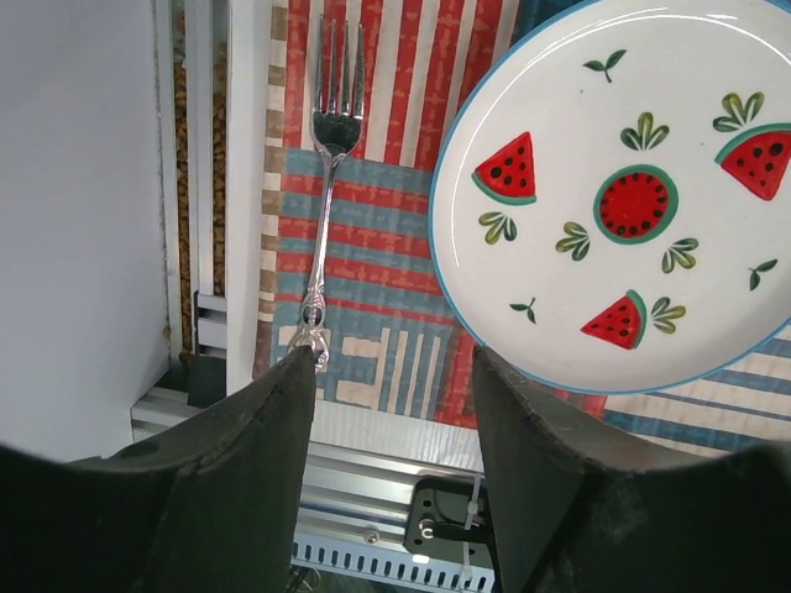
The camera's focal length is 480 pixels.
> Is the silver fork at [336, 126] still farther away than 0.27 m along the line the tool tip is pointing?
no
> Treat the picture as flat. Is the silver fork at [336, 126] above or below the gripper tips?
above
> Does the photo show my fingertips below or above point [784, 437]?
above
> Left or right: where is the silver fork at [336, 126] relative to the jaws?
left
